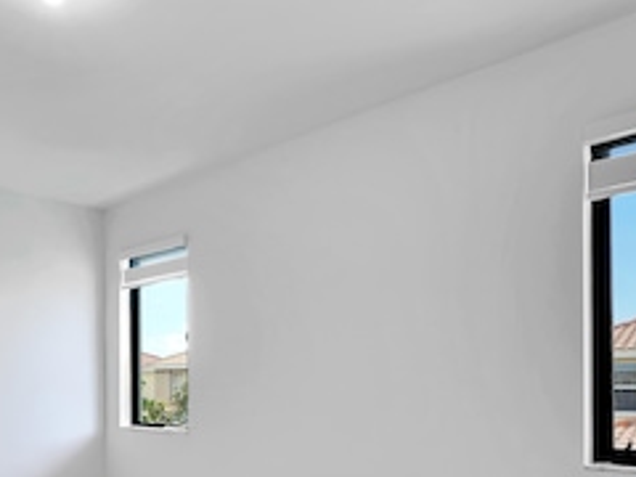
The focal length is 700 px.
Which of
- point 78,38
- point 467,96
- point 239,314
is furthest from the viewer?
point 239,314

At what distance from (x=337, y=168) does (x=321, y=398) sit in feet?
4.23

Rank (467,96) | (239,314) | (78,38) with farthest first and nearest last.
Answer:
1. (239,314)
2. (467,96)
3. (78,38)

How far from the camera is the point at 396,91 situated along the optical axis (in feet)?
12.3

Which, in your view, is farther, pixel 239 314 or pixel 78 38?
pixel 239 314

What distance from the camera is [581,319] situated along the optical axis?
9.93 feet

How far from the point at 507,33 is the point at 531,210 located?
736 millimetres

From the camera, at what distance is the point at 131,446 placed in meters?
5.08

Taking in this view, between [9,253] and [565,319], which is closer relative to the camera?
[565,319]

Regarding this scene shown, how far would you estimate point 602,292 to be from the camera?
3.12 metres

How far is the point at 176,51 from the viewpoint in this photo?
3.20 metres

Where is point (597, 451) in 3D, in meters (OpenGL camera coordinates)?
(1.16, -0.91, -2.96)

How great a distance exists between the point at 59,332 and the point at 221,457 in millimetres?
1700

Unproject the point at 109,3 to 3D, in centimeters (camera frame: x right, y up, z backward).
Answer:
(-80, 86, -278)

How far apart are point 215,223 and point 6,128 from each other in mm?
1413

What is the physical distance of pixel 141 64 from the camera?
330 cm

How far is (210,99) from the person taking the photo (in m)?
3.71

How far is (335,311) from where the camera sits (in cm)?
394

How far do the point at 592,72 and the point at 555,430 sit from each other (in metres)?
1.48

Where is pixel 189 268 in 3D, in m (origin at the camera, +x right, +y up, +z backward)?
(-0.91, -0.23, -4.85)

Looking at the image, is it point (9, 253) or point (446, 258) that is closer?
point (446, 258)

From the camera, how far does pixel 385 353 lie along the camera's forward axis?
12.0ft

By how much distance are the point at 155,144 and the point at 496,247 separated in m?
2.11
